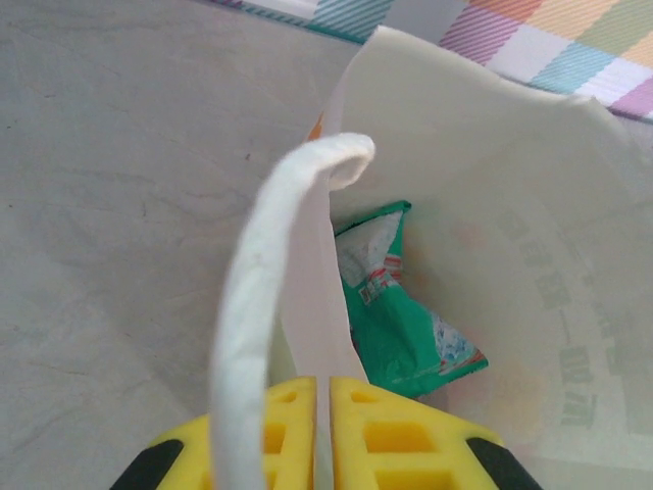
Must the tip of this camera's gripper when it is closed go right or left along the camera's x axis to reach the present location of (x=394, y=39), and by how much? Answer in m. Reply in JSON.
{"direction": "right", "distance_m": 0.026}

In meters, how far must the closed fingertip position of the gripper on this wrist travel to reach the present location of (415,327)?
0.18

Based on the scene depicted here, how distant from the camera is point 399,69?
15.9 centimetres

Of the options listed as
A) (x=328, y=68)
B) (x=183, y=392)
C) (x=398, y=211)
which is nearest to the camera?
(x=398, y=211)

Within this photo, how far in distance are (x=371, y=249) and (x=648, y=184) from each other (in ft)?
0.50

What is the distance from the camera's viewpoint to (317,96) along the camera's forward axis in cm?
46.1

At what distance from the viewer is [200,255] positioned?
35.7cm

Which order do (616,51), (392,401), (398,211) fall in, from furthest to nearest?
(616,51)
(398,211)
(392,401)

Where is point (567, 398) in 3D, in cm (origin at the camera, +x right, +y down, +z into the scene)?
(13.5, 8.3, 21.6)

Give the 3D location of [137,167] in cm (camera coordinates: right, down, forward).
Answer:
(-16.7, -7.1, 36.3)

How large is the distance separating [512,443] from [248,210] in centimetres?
28.1

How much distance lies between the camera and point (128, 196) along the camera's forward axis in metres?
0.35

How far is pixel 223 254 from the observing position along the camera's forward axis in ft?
1.20

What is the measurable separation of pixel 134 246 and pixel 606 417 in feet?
1.13

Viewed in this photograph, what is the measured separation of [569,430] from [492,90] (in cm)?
17.7

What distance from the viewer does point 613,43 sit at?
21.64 inches

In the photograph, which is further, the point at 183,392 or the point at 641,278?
the point at 183,392

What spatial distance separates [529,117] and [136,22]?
0.41 metres

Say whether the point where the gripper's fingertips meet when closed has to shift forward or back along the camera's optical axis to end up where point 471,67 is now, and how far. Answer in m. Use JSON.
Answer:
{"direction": "forward", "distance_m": 0.066}

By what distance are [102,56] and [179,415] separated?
0.34m

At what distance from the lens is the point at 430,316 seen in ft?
0.85

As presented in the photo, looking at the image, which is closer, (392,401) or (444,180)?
(392,401)

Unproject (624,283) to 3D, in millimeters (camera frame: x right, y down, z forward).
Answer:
(150, 18, 196)

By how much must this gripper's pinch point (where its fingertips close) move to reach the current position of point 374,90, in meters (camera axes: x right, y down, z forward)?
(0.022, -0.102, 0.077)

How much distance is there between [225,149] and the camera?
399 millimetres

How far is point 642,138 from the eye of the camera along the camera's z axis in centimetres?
67.4

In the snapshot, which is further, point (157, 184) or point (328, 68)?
point (328, 68)
